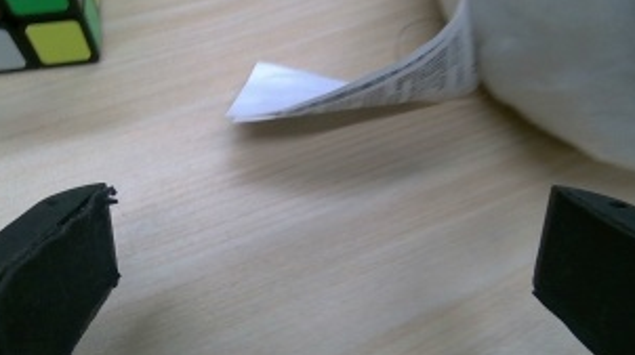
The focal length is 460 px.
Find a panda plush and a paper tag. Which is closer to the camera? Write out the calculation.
Panda plush: pixel (598, 3), depth ≈ 9.4 cm
Paper tag: pixel (284, 91), depth ≈ 13.5 cm
Depths: 9.4 < 13.5
Closer: panda plush
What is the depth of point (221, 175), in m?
0.127
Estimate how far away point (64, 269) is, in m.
0.072
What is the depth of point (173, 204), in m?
0.122
